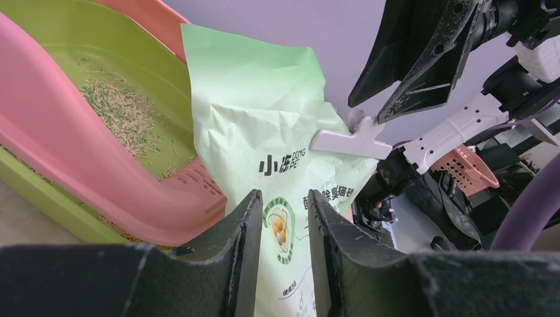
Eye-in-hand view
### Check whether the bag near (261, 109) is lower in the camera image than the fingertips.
no

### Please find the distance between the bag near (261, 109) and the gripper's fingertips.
about 5.8cm

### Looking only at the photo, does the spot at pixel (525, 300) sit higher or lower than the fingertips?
lower

